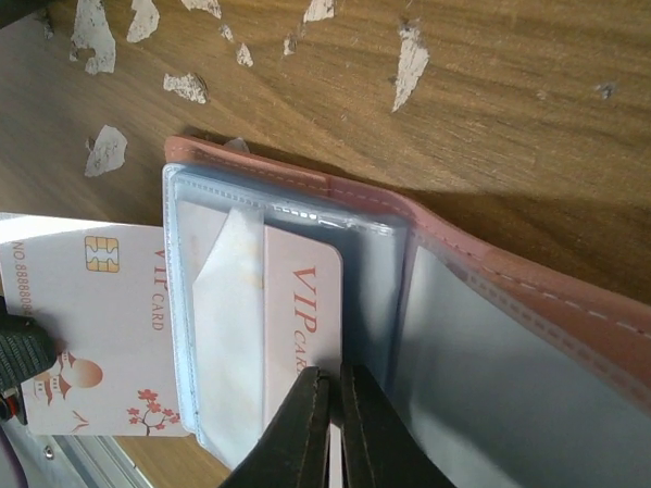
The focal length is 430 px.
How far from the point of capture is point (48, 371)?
0.137 meters

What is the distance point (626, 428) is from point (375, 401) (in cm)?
4.1

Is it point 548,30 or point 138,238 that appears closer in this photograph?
point 548,30

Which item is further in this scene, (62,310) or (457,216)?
(62,310)

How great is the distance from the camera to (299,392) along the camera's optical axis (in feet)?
0.256

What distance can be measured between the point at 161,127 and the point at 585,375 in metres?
0.126

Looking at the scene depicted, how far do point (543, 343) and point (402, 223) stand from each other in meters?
0.034

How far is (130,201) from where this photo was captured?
153 mm

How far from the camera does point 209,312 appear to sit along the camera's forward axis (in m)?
0.118

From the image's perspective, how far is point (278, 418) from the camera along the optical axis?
0.226 feet

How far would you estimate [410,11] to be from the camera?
0.076 m

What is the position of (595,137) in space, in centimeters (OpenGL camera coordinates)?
(4.1, 1.6, -6.3)

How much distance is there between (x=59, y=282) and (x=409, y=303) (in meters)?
0.101

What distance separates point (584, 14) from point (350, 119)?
0.044 m

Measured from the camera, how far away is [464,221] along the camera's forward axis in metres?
0.079

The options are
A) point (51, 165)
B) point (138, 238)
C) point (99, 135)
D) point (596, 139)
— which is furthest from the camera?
point (51, 165)

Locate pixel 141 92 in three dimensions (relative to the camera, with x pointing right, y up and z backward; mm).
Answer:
(-57, 47, -133)

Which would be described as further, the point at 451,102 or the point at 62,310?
the point at 62,310

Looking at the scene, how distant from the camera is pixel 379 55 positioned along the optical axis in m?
0.082

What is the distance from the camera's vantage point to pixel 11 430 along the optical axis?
1.174ft

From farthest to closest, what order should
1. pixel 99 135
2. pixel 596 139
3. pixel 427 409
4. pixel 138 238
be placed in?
pixel 99 135 > pixel 138 238 > pixel 427 409 > pixel 596 139

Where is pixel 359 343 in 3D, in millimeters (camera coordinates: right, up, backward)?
(7, -22, -94)

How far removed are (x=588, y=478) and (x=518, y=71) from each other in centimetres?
7.1
